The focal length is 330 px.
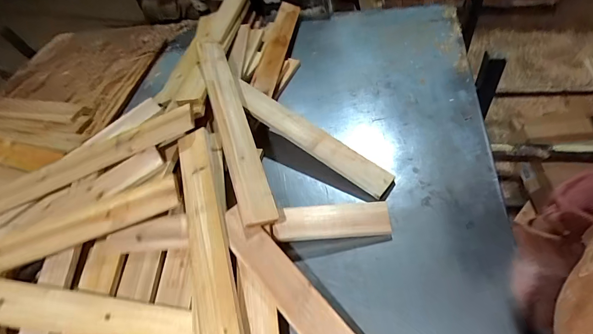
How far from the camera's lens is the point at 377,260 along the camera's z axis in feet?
1.85

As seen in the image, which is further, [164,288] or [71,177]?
[71,177]

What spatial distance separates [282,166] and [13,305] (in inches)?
18.67

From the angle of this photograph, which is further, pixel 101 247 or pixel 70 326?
pixel 101 247

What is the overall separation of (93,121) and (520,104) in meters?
1.59

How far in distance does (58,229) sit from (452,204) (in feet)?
2.28

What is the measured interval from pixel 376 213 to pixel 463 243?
152 mm

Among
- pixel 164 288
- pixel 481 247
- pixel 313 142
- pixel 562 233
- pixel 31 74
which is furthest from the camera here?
pixel 31 74

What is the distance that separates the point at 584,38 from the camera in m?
1.47

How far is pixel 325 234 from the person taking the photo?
1.926 feet

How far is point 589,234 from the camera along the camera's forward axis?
26.3 cm

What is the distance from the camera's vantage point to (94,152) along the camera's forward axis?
68.7 cm

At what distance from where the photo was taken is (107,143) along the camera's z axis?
68.7cm

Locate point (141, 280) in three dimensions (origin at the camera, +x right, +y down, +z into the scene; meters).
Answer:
(-0.258, 0.191, 0.593)

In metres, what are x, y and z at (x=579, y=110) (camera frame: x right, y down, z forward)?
(1.011, -0.202, 1.079)

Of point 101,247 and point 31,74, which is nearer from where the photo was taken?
point 101,247

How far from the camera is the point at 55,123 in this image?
914mm

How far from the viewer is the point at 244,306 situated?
1.682 feet

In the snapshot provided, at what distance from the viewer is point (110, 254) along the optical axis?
618 mm

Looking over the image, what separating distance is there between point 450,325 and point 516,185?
3.304ft

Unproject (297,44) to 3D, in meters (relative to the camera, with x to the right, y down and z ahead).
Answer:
(0.006, -0.355, 0.935)

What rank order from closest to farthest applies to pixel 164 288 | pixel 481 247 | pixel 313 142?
pixel 481 247
pixel 164 288
pixel 313 142

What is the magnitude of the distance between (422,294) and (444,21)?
69.6 cm
